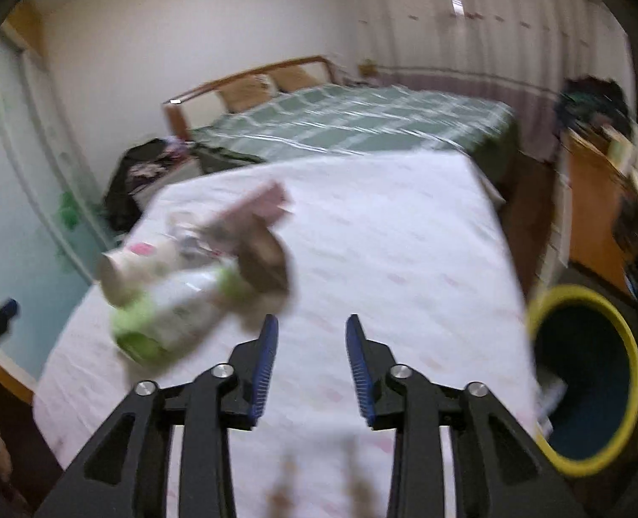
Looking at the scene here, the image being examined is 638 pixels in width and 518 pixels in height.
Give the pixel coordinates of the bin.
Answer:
[622, 345]

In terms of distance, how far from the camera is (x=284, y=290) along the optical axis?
0.815ft

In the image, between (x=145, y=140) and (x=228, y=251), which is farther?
(x=145, y=140)

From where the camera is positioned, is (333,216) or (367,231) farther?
(333,216)

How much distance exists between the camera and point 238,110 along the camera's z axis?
1946 mm

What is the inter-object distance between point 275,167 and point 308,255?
23.3 centimetres

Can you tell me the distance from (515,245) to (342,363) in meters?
1.543

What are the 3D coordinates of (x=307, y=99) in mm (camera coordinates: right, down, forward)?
(-90, -1423, 2010)

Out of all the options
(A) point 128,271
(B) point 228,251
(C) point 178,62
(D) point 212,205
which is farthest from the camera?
(C) point 178,62

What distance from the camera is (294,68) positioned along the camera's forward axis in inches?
85.67

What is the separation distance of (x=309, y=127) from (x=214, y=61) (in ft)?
4.979

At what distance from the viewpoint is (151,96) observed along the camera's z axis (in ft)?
5.166

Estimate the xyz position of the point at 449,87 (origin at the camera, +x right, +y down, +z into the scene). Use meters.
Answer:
(1.448, -1.878, 2.121)

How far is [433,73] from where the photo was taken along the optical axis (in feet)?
7.041

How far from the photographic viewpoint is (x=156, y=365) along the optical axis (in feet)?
0.670

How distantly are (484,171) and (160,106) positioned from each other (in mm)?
2472

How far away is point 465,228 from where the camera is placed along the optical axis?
0.849 ft

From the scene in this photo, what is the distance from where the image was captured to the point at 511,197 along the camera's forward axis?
4.982ft
